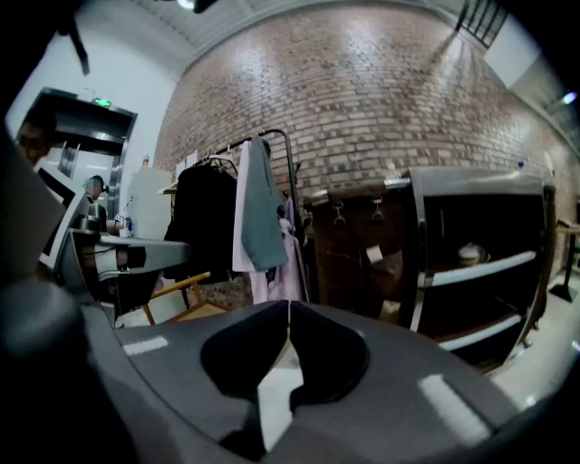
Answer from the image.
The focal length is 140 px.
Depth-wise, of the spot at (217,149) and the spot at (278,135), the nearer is the spot at (278,135).
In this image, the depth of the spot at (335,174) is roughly 0.76 m.
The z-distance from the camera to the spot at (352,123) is 0.70 m.
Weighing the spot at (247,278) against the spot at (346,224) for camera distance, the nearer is the spot at (346,224).
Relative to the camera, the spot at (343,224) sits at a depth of 0.37 m.
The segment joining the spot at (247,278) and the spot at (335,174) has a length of 1.00 m.
